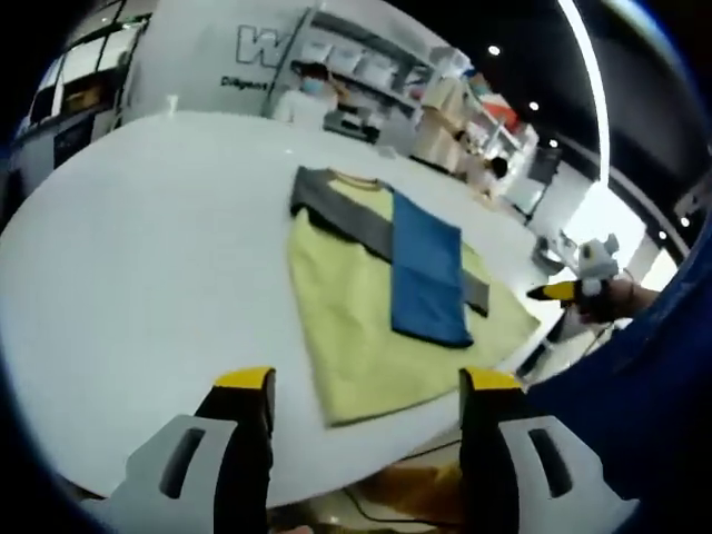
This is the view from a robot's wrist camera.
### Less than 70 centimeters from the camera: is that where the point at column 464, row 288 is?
Yes

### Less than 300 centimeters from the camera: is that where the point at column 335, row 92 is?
Yes

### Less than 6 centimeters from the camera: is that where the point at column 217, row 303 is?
No

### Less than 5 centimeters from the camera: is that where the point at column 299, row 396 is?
No

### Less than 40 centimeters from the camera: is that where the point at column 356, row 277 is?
Yes

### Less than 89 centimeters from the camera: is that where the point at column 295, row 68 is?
No

